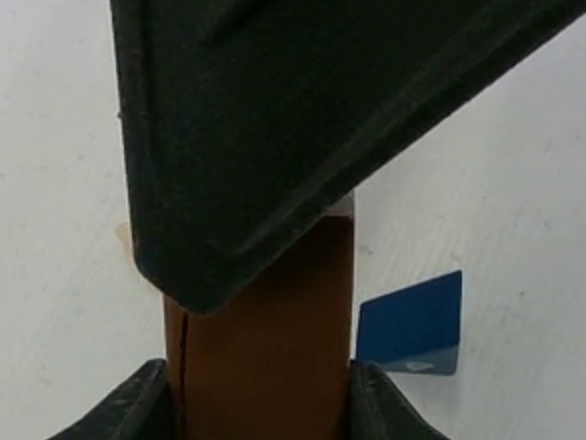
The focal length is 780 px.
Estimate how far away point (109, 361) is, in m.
0.342
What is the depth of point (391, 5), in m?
0.091
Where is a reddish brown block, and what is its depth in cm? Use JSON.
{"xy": [265, 407], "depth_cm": 14.0}
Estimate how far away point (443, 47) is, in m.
0.091
